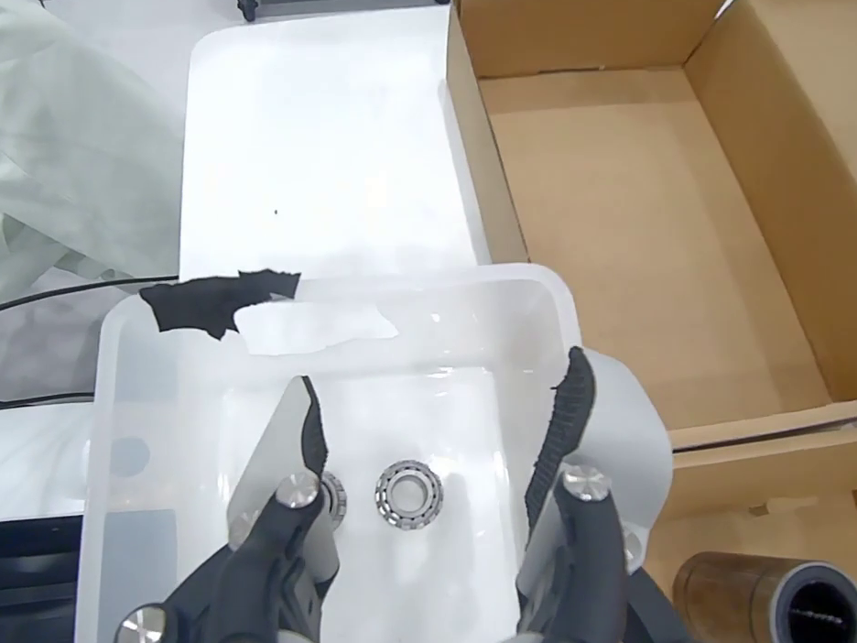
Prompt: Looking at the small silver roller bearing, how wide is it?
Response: Probably around 3.8 centimetres.

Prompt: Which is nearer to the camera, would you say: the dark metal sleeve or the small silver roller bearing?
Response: It looks like the dark metal sleeve is nearer.

